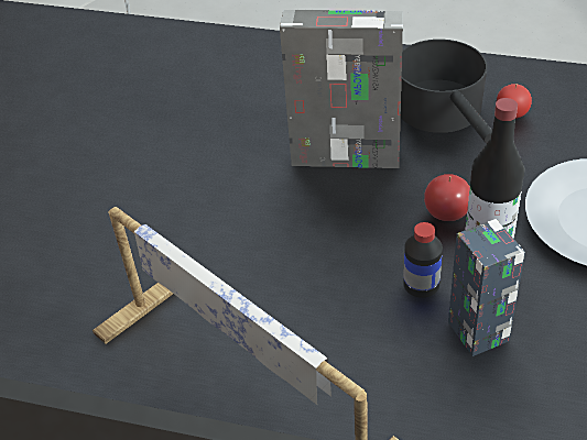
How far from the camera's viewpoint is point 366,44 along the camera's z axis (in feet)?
4.537

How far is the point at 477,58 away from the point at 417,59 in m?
0.117

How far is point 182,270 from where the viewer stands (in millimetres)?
1131

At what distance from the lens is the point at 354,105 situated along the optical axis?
1469 millimetres

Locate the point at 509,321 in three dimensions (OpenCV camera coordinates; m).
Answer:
(0.307, 0.145, 1.237)

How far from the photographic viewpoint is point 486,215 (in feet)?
4.224

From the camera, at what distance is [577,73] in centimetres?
172.8

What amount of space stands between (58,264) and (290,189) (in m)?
0.405

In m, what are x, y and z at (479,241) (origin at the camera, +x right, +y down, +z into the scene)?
(0.247, 0.029, 1.157)

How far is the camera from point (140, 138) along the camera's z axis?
166.5 centimetres

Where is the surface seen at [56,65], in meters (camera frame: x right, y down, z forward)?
(-0.491, -0.321, 1.853)

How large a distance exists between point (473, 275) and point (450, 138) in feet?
1.644

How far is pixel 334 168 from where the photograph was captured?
156.9 centimetres

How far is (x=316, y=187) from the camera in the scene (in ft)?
5.041

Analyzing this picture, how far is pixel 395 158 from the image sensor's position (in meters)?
1.543
